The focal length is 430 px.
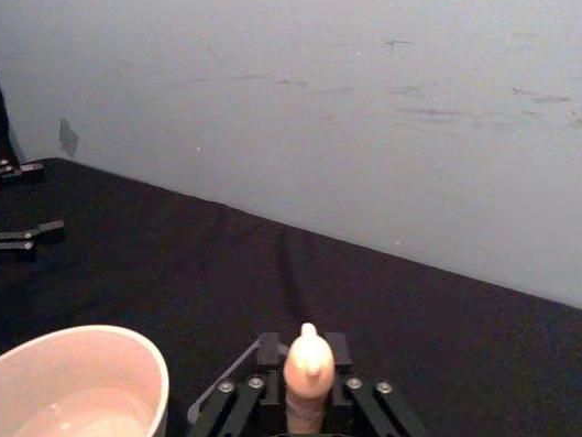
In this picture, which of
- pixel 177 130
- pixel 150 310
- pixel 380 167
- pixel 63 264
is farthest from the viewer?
pixel 177 130

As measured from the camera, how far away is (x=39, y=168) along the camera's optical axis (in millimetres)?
384

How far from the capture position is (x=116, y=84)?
625 millimetres

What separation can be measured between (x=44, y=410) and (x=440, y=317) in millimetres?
315

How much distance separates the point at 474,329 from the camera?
36.9cm

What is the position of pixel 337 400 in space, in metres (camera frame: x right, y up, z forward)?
(0.014, -0.055, 0.133)

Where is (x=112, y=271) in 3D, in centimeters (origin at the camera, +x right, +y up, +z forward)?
(-19.7, -5.8, 47.6)

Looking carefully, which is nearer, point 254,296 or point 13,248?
point 13,248

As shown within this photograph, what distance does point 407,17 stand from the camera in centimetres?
36.7

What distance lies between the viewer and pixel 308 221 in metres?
0.534

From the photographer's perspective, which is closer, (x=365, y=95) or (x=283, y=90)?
(x=365, y=95)

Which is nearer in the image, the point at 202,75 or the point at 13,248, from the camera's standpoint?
the point at 13,248

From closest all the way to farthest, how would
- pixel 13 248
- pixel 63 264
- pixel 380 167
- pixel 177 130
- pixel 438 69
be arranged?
pixel 13 248 < pixel 438 69 < pixel 380 167 < pixel 63 264 < pixel 177 130

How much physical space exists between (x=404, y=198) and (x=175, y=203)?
324 millimetres

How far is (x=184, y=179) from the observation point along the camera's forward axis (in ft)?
2.082

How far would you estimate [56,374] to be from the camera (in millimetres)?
292

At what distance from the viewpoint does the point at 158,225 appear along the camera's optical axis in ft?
1.833

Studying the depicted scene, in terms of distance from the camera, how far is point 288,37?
17.26 inches

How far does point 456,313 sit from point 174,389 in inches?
9.71

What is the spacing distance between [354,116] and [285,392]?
1.127 feet

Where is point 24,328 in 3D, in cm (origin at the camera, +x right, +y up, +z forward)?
(-25.1, -10.4, 40.1)

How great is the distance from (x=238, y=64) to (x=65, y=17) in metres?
0.327

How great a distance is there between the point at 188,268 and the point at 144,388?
0.198 metres
